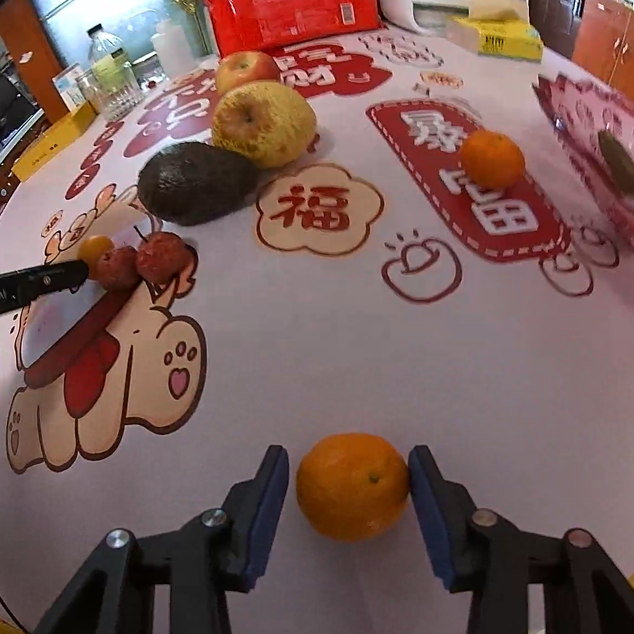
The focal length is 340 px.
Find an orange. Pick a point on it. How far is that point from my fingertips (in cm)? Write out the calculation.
Where the fingertips would meet: pixel (350, 458), depth: about 12.9 cm
Orange: pixel (352, 485), depth: about 9.2 cm
Ahead = object depth - fingertip depth = 9.2 - 12.9 = -3.7 cm
Right of the fingertips: about 0.0 cm
Down from the fingertips: about -0.2 cm
Straight-line distance = sqrt(ahead^2 + right^2 + down^2) = sqrt((-3.7)^2 + 0.0^2 + (-0.2)^2) = 3.7 cm
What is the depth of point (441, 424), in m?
0.141
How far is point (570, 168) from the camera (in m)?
0.198
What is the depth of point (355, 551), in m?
0.125
